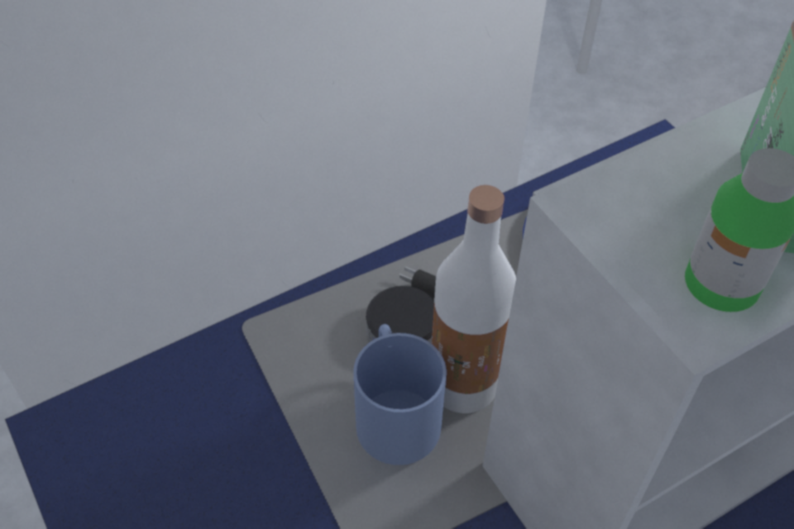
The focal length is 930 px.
Operator: I'd like to know the distance between the bottle located at [744, 233] and the mug located at [399, 385]. Round it. Say it as you would aloud.
Robot: fifty-four centimetres
Operator: I'd like to know the distance between the spot at [302, 126] and the spot at [648, 191]. Round it. Say it as you would aloud.
Robot: seventy-nine centimetres
Operator: I'd like to know the distance between the spot at [504, 401] and the spot at [387, 238]. Round it. Say it as you would aloud.
Robot: eighty-six centimetres
Operator: I'd like to know the distance between the spot at [748, 231] and the spot at [108, 79]. Round it. Say it as you would aloud.
Robot: eighty-four centimetres
